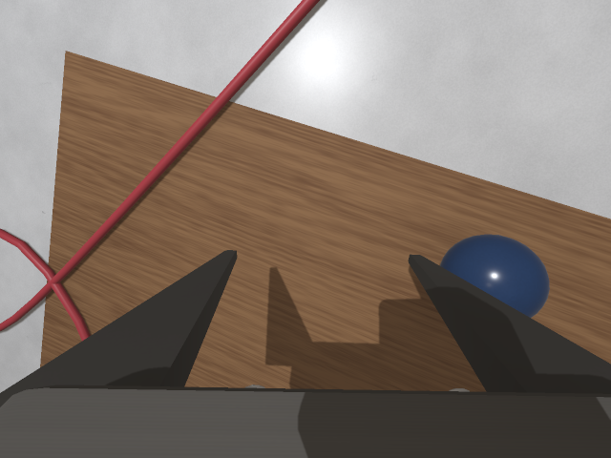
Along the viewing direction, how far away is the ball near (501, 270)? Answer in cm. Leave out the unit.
10.0
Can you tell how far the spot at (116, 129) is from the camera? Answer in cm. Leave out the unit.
16.5
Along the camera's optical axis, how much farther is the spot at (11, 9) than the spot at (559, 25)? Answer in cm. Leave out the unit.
5.3
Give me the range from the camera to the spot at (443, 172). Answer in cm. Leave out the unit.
13.1
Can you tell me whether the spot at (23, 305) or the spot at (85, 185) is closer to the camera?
spot at (85, 185)
